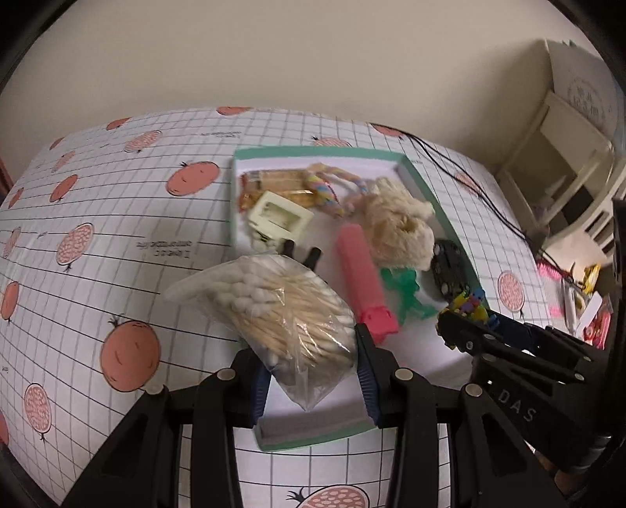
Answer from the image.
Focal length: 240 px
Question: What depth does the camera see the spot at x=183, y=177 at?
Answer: 0.259 m

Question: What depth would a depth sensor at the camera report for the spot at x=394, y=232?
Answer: 0.221 m

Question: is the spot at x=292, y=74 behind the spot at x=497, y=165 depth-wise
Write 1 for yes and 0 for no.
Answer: 0

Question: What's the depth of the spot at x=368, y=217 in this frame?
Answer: 0.232 m

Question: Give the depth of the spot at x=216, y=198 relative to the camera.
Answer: 0.248 m

